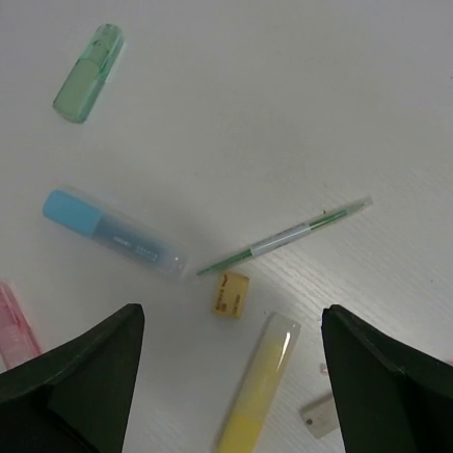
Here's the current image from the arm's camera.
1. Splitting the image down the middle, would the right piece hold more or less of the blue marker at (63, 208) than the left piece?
less
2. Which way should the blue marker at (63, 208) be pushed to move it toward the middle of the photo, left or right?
right
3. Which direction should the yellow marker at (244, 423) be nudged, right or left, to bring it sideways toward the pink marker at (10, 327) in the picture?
left
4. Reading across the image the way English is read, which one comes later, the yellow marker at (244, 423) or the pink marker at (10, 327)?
the yellow marker
